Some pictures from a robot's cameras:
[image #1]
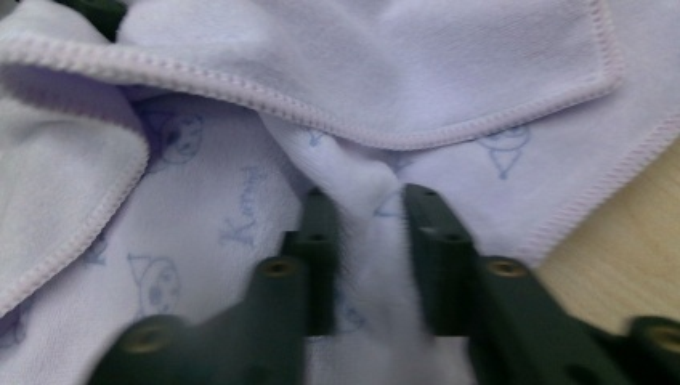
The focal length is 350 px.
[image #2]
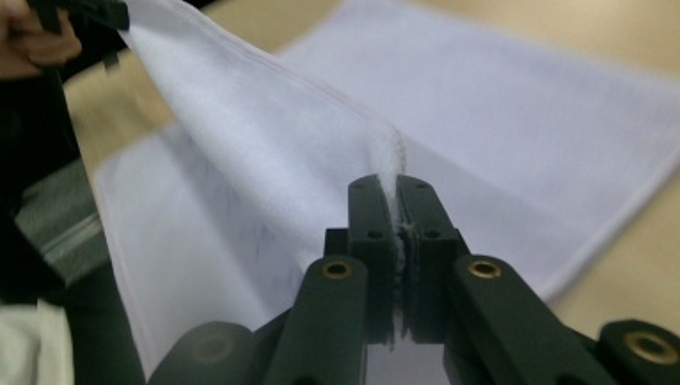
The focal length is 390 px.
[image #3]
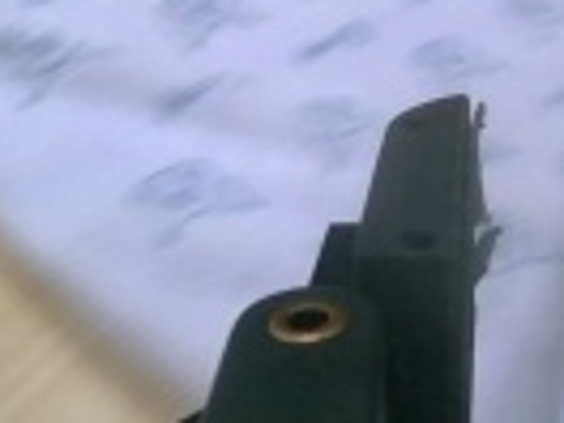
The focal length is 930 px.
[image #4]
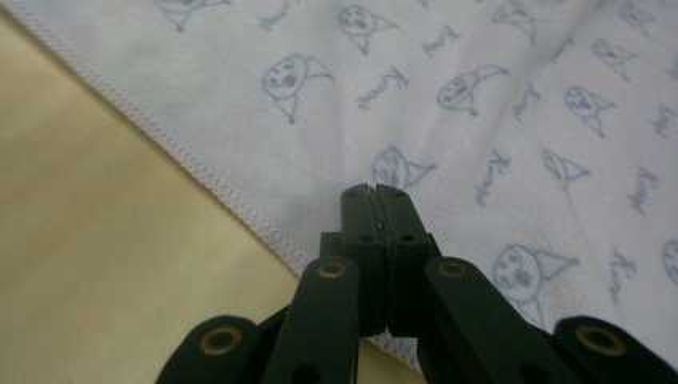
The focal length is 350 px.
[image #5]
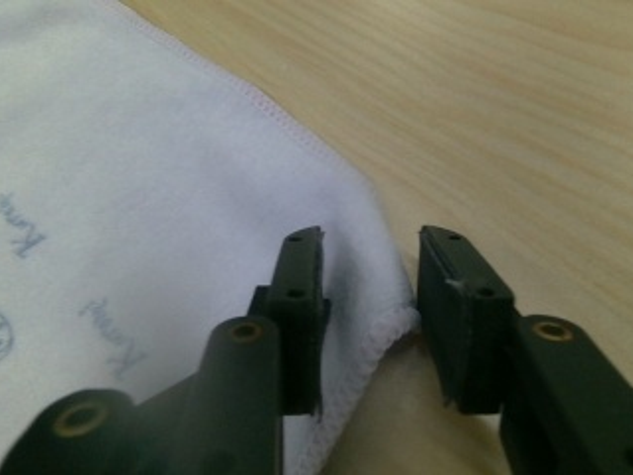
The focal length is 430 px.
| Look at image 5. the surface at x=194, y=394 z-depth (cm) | 6 |
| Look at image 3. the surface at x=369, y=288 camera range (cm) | 8 |
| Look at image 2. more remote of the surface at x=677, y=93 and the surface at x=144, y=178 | surface at x=144, y=178 |
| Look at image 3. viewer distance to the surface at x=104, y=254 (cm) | 24 |
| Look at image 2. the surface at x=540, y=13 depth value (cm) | 37 |
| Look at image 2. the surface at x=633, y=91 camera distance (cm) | 28 |
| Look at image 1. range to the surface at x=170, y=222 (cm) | 10 |
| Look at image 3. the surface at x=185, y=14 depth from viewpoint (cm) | 30 |
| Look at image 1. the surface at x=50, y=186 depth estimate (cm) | 11 |
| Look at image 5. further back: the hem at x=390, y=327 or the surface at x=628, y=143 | surface at x=628, y=143 |
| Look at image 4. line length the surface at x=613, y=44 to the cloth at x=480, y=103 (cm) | 12 |
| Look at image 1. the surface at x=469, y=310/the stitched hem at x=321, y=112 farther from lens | stitched hem at x=321, y=112 |
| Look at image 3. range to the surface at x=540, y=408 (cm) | 23 |
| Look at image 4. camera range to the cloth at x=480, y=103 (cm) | 16 |
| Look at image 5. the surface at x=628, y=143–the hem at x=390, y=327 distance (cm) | 11 |
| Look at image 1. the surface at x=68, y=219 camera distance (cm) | 10 |
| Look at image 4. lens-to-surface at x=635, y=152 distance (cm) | 18 |
